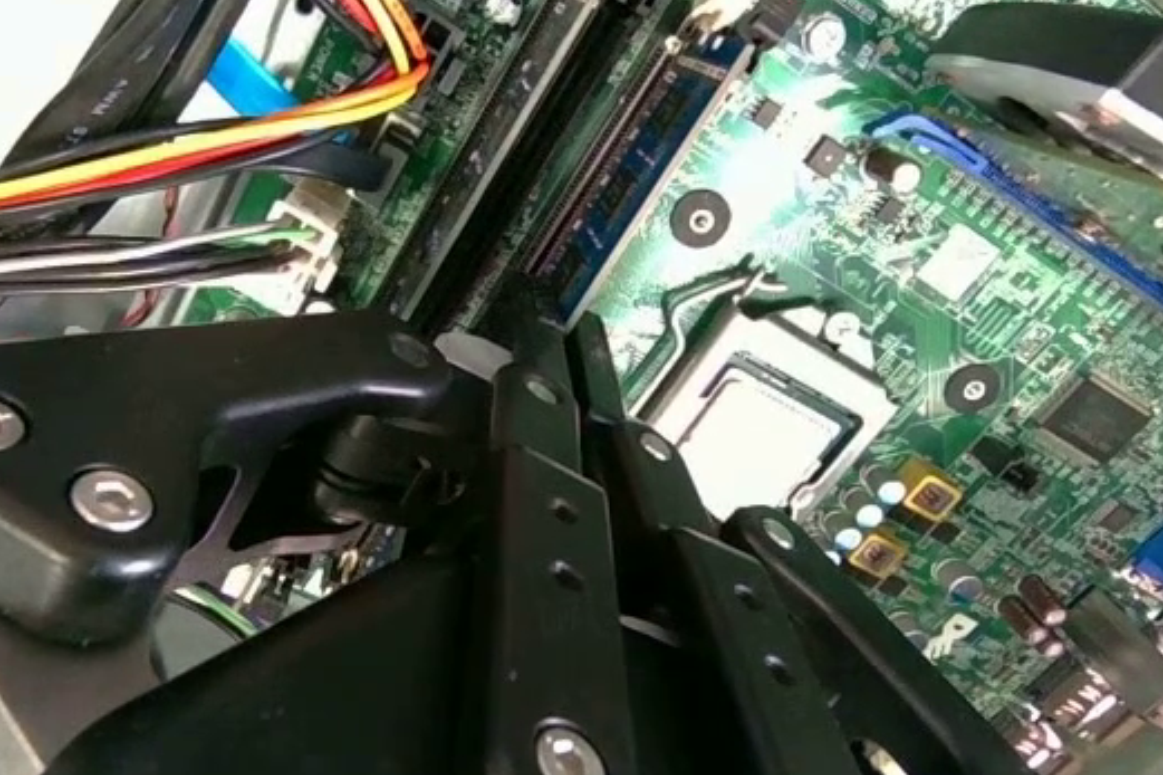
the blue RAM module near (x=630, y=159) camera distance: 6.3 inches
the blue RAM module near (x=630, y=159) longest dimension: 2.1 inches
